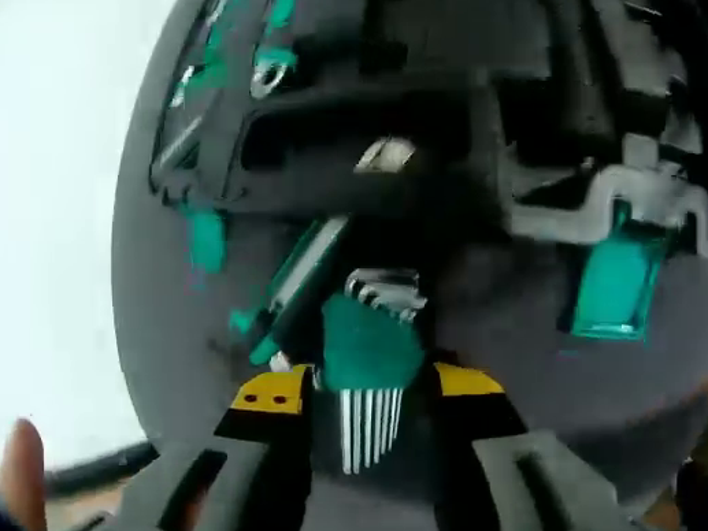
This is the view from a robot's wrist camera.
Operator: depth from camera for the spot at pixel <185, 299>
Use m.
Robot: About 0.224 metres
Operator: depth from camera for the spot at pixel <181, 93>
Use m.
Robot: About 0.167 metres
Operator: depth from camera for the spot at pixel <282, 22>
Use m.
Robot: About 0.114 metres
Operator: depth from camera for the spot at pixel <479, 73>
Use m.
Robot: About 0.076 metres
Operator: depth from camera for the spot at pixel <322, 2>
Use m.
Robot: About 0.102 metres
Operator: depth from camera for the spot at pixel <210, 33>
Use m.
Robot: About 0.153 metres
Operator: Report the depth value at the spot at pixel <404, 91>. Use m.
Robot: About 0.087 metres
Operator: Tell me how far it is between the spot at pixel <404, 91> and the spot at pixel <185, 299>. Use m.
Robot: About 0.234 metres
